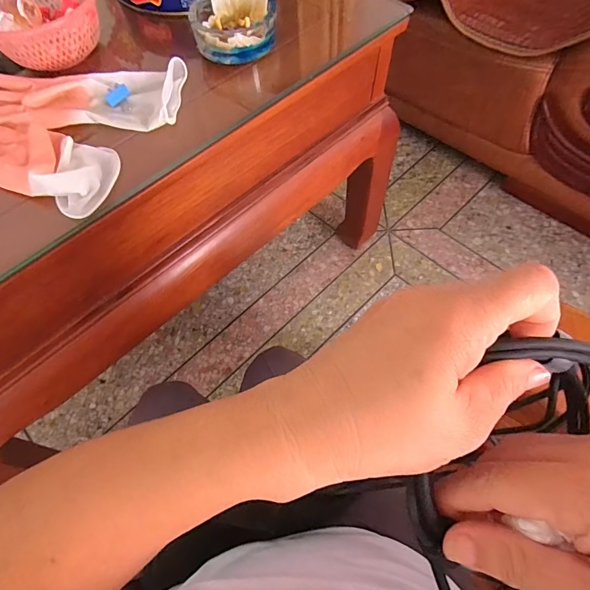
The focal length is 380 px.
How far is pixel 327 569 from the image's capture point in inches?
12.20

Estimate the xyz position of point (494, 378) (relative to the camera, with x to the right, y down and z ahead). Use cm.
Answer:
(8.3, 3.5, 16.0)

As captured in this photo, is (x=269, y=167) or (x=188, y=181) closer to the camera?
(x=188, y=181)

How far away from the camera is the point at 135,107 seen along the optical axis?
520 millimetres

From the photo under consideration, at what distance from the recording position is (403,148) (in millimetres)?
1335

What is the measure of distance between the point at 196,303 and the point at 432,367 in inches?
39.33

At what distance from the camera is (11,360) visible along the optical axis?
0.513m

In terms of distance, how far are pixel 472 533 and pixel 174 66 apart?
62.5cm

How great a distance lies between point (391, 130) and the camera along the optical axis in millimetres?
804

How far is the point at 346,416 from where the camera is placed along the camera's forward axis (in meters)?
0.136

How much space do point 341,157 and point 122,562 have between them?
2.322 feet

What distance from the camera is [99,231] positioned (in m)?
0.459

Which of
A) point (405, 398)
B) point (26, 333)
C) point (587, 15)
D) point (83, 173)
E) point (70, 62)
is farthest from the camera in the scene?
point (587, 15)

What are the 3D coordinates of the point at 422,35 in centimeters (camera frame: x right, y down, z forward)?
(34.9, -71.0, 105.4)

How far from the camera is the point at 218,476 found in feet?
0.466

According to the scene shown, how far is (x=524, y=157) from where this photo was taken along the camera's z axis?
1.092 m

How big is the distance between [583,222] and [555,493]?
125.4 cm

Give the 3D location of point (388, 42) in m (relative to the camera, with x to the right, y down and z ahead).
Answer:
(0.155, -0.421, 0.640)

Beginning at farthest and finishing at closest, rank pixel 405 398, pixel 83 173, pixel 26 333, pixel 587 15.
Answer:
pixel 587 15
pixel 26 333
pixel 83 173
pixel 405 398

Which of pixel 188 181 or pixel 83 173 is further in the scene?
pixel 188 181

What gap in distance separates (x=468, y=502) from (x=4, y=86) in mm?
725

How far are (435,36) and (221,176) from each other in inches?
33.48
